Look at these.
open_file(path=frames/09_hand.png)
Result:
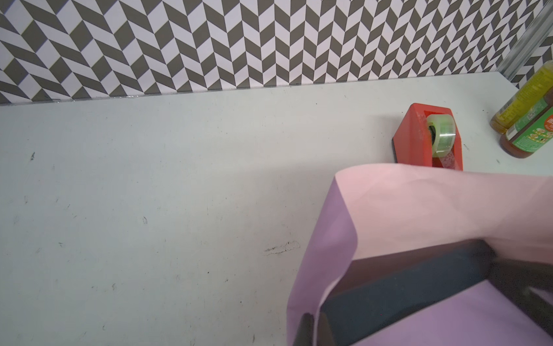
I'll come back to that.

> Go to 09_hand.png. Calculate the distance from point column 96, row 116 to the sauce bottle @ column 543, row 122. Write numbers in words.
sixty-seven centimetres
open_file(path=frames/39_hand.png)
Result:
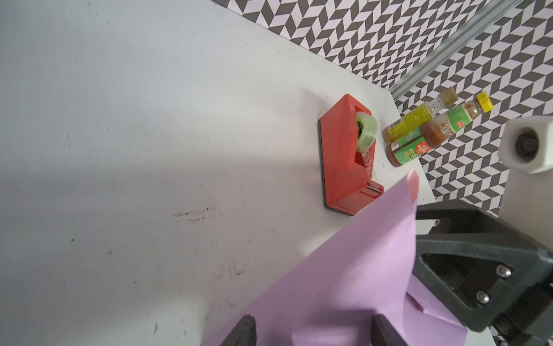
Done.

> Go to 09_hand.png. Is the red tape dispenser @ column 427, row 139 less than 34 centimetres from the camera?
yes
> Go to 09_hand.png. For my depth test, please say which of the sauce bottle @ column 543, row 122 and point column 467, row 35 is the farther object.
point column 467, row 35
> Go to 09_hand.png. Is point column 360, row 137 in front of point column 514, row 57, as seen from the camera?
yes
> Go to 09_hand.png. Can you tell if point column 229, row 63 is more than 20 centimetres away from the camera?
yes
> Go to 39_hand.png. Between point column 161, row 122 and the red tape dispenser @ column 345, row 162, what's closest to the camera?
point column 161, row 122
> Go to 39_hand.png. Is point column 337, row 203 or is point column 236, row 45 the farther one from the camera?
point column 236, row 45
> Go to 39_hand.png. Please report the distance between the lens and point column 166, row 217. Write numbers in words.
twenty centimetres
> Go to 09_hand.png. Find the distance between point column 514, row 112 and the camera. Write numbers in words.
thirty-three centimetres
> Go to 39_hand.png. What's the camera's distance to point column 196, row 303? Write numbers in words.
eighteen centimetres
